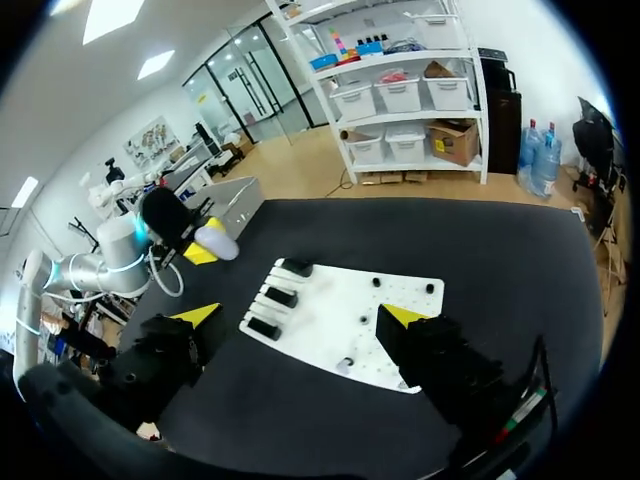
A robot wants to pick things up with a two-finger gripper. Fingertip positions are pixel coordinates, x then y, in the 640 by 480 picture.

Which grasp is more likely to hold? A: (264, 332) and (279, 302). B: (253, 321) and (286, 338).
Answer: B

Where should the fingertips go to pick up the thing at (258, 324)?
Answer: [[261, 342], [274, 320]]

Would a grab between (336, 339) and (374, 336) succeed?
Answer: No

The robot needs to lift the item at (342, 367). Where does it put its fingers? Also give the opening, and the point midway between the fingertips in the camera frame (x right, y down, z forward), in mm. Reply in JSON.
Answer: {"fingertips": [[334, 365], [361, 366]], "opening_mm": 35, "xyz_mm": [49, 163, 219]}

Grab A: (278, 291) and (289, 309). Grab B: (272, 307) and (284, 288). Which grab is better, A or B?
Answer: B

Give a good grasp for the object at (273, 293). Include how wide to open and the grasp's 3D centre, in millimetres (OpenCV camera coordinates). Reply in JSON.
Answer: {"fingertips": [[278, 311], [289, 289]], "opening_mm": 42, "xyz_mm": [-39, 109, 331]}

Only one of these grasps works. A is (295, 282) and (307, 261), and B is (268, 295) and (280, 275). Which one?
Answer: A

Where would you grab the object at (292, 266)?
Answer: [[293, 285], [304, 257]]

